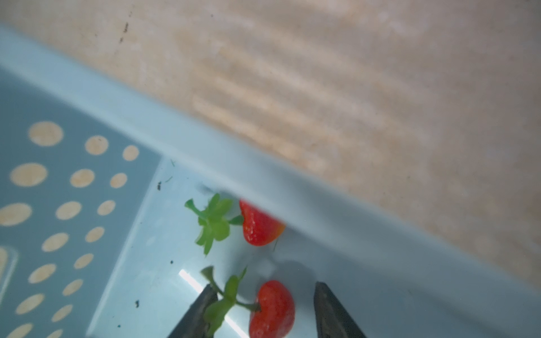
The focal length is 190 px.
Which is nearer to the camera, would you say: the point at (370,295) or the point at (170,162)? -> point at (370,295)
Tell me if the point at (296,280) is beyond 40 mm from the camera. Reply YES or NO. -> YES
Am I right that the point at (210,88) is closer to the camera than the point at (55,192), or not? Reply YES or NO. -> NO
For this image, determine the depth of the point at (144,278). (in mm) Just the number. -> 115
